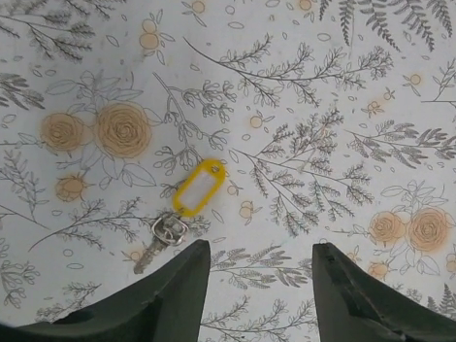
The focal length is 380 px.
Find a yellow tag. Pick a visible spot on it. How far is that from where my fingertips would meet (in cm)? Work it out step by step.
Where the fingertips would meet: pixel (258, 249), depth ~ 14.9 cm
Yellow tag: pixel (193, 194), depth ~ 28.0 cm
Forward = object depth - fingertip depth = 28.0 - 14.9 = 13.1 cm
Right of the fingertips ~ -5.2 cm
Down from the fingertips ~ -2.4 cm
Distance = sqrt(forward**2 + right**2 + down**2) = sqrt(13.1**2 + (-5.2)**2 + (-2.4)**2) = 14.3 cm
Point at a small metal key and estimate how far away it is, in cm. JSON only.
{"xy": [170, 230], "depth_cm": 28.5}
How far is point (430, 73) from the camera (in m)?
0.304
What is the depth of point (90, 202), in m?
0.272
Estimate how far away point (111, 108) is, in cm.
26.5
